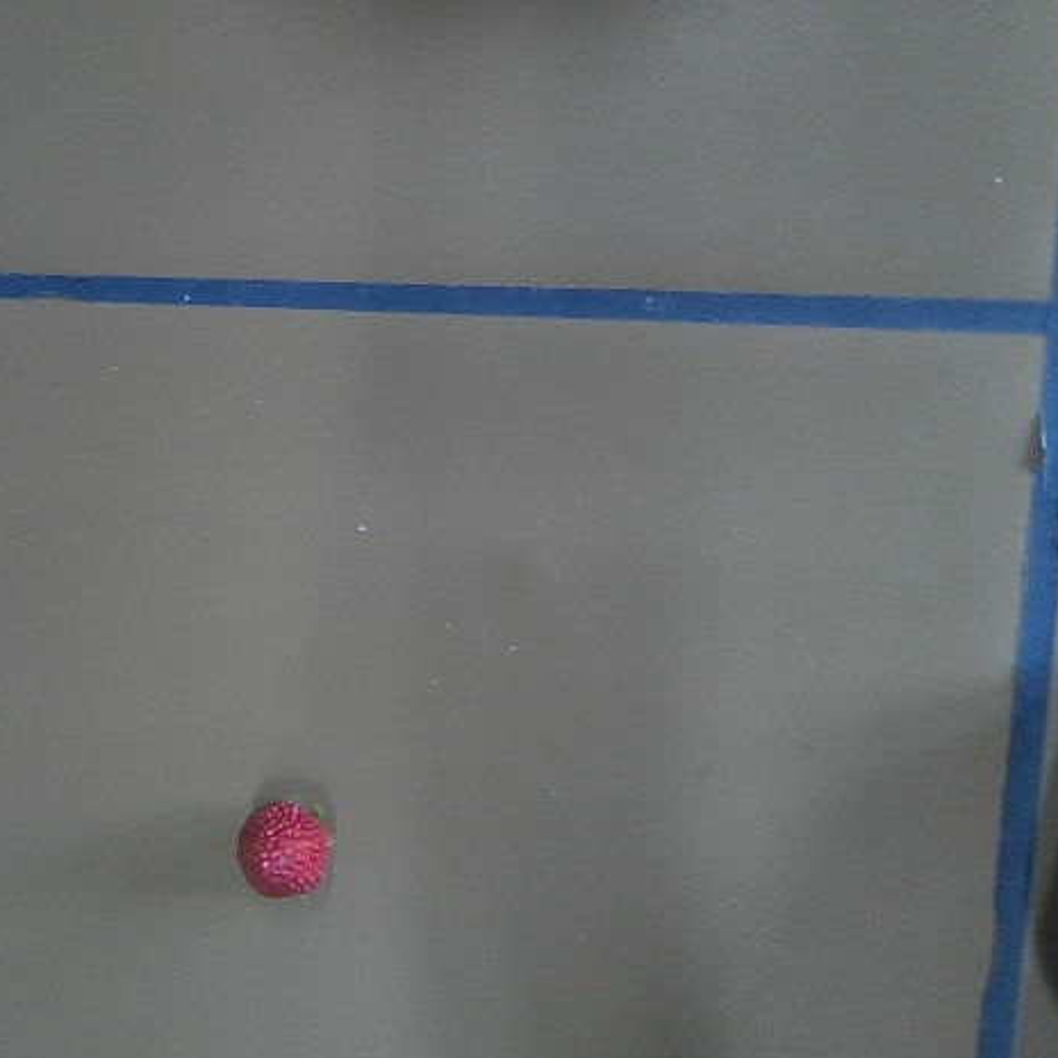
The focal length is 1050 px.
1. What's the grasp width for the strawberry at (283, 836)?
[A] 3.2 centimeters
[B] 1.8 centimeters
[A]
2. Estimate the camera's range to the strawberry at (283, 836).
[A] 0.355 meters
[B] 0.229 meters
[A]
